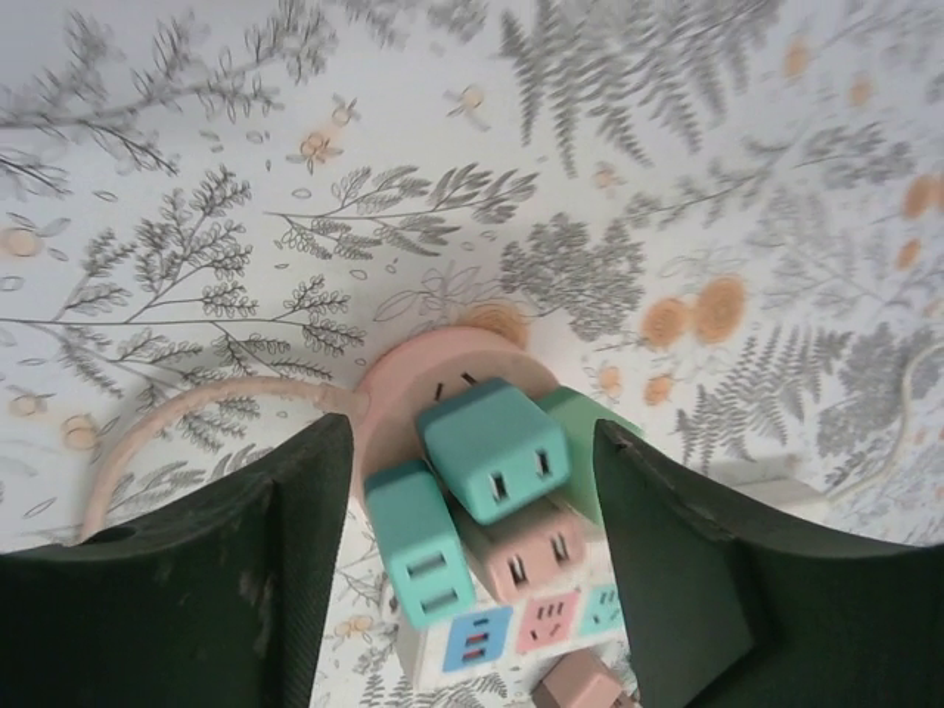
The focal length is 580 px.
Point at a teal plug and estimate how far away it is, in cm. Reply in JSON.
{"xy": [415, 530], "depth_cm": 19.0}
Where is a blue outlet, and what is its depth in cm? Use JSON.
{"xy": [477, 634], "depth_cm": 28.4}
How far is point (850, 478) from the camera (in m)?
0.460
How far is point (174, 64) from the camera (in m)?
0.179
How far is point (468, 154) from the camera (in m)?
0.231
